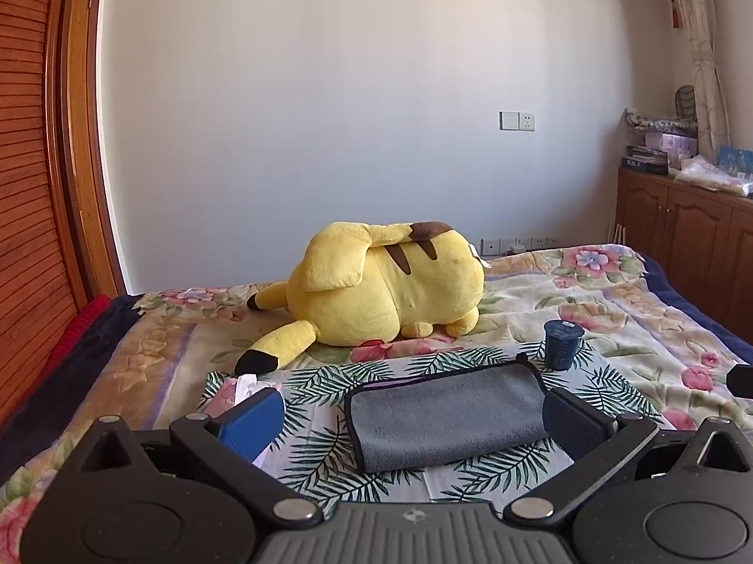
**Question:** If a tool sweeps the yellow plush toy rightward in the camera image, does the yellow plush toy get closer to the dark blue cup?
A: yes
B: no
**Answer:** A: yes

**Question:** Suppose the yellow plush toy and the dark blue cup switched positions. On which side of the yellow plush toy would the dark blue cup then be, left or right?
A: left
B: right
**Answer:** A: left

